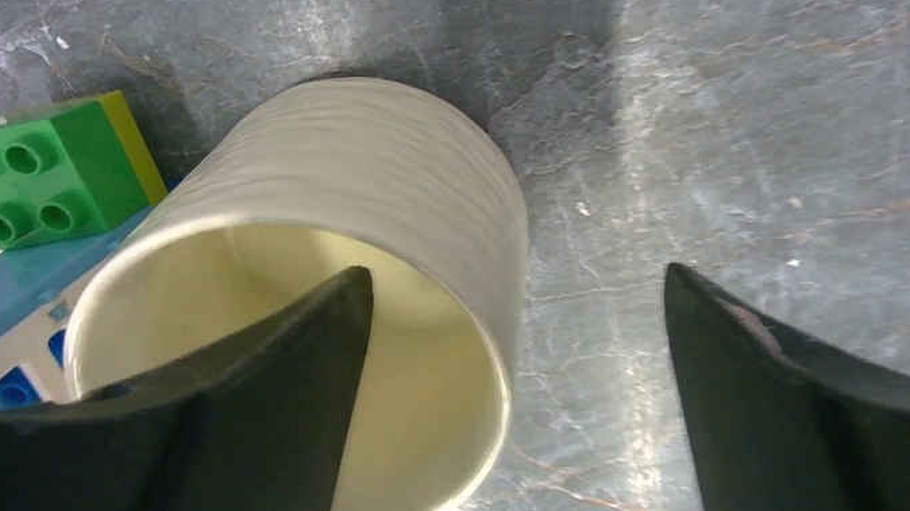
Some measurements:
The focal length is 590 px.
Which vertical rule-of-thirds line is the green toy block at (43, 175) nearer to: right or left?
left
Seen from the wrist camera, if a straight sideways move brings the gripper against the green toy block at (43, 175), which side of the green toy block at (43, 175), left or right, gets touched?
right
